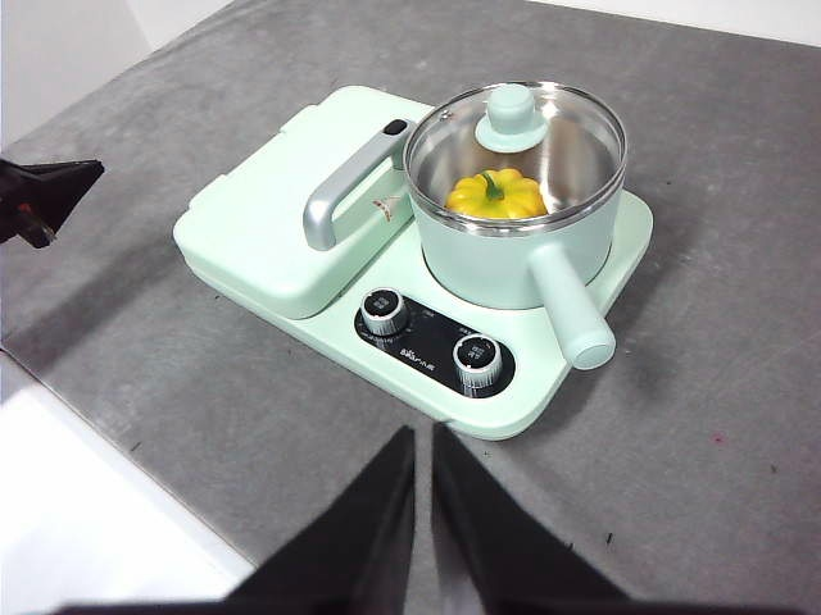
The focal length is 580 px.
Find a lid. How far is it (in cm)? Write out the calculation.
Pixel: (548, 131)
Edge pixels: (406, 165), (625, 151)
Apparent size = √((625 − 406)² + (165 − 151)²) = 219 px
True size ≈ 15.2 cm
Depth = focal length × true size / apparent size = 580 × 15.2 / 219 = 40.3 cm
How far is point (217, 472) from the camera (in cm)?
44.9
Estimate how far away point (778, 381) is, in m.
0.428
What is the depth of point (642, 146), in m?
0.606
